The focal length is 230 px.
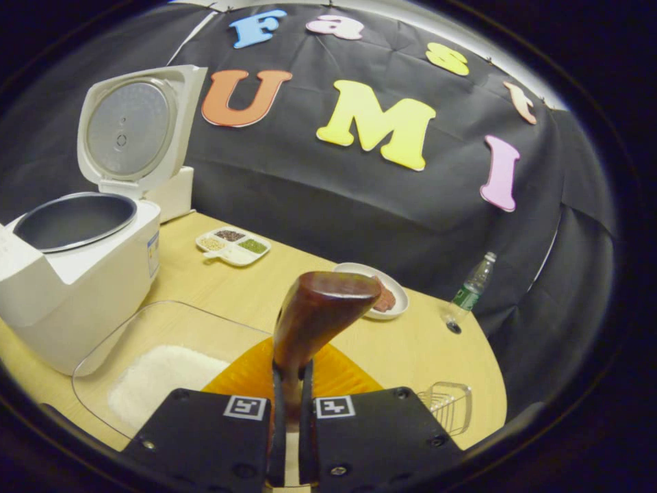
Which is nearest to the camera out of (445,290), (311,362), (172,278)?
(311,362)

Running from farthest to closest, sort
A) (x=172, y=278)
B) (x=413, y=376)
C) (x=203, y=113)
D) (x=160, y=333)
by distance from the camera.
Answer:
(x=203, y=113) > (x=172, y=278) > (x=413, y=376) > (x=160, y=333)

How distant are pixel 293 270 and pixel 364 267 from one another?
19.0cm

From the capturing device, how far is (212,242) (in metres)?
0.464

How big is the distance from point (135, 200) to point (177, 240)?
0.226 metres

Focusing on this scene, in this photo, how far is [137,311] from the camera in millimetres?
206

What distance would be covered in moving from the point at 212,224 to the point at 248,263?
0.248m

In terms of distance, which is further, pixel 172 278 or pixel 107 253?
pixel 172 278

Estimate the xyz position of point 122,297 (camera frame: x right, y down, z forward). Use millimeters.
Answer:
(-232, 68, 161)

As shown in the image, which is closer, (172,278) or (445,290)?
(172,278)

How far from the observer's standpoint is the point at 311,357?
9.4 centimetres

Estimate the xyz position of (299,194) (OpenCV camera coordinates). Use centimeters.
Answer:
(-8.4, -18.1, 64.5)

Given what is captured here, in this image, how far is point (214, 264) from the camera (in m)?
0.402

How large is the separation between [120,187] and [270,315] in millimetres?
350

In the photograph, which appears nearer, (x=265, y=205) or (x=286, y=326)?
(x=286, y=326)

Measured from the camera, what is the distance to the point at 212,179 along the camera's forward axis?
62.6 centimetres

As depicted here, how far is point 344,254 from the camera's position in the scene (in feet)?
2.257

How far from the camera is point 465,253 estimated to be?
25.94 inches

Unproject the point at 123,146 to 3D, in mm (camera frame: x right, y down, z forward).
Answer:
(-300, -183, 185)

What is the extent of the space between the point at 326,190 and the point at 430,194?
1.085 ft

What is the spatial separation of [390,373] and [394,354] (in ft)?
0.164

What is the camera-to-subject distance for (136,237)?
0.560 ft

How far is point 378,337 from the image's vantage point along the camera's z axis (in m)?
0.361
